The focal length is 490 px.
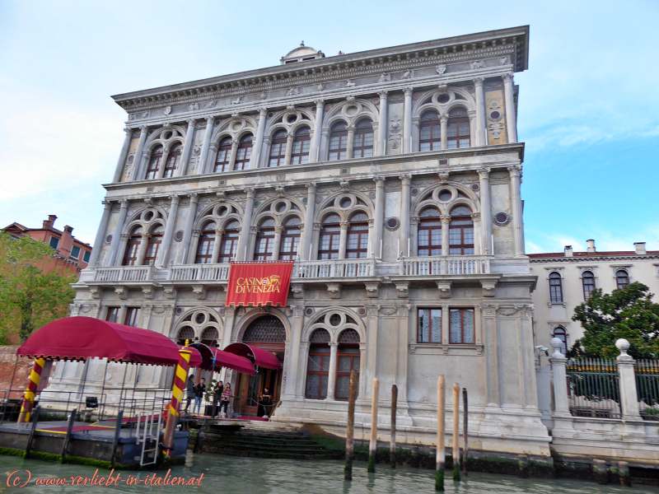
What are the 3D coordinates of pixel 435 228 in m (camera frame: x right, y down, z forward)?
(4.25, -0.74, 19.55)

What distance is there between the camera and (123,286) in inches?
866

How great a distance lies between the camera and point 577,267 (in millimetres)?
35562

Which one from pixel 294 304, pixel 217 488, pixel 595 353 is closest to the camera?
pixel 217 488

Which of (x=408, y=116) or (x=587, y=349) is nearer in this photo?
(x=408, y=116)

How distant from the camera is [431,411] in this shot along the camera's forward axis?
1664 cm

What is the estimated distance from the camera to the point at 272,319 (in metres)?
20.3

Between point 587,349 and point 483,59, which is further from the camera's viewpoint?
point 587,349

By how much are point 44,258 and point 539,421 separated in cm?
3381

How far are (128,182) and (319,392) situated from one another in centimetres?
1461

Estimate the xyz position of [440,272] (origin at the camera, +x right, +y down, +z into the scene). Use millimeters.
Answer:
(4056, 950, 17812)

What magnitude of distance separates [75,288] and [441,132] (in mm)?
18442

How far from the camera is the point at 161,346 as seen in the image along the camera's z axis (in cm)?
1275

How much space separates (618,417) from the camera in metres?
15.6

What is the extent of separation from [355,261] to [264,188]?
19.9ft

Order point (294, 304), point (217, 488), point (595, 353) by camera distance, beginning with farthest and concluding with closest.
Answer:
point (595, 353) > point (294, 304) > point (217, 488)

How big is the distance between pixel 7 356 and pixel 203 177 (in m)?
14.8

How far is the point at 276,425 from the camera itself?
16.7 metres

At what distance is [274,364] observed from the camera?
61.8 feet

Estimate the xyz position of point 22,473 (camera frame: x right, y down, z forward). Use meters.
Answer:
(-6.18, 4.57, 9.80)

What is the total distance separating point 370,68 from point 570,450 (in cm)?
1725

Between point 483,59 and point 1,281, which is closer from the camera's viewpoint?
point 483,59

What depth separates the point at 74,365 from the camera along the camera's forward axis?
21.9m
